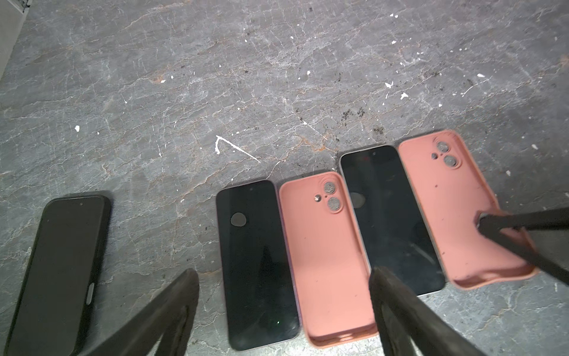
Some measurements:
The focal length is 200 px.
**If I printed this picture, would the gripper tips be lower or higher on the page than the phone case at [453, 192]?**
lower

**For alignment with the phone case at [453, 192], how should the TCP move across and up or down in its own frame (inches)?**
right: 7.6 in / down: 1.4 in

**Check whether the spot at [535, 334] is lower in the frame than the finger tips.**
yes

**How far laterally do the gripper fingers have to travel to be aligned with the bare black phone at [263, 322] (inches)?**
left: 0.7 in

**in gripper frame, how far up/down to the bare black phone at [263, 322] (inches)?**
down: 4.8 in

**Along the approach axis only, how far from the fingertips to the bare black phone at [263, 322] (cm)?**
about 4.9 cm

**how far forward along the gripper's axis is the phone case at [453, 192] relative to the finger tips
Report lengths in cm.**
about 12.5 cm

